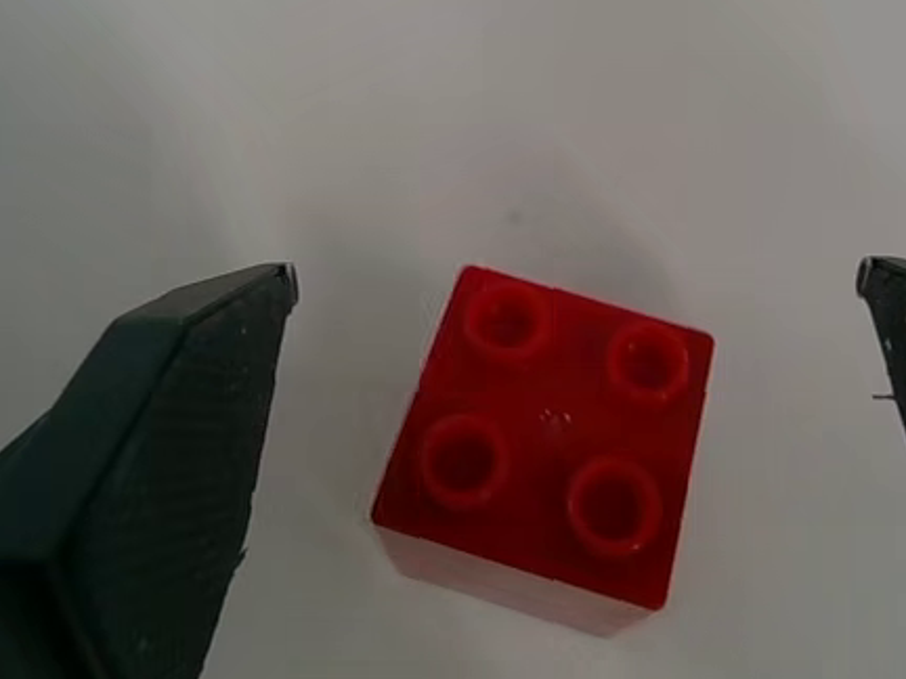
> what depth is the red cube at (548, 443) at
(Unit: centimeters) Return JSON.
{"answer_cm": 9.7}
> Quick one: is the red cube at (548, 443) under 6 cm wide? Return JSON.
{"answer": true}
